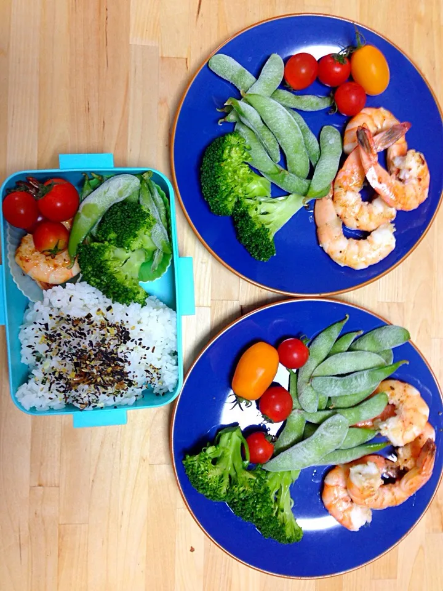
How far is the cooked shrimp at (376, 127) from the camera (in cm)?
43.3
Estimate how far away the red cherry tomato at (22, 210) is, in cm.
37.6
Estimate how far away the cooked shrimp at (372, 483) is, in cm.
43.6
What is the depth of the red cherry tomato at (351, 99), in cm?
43.1
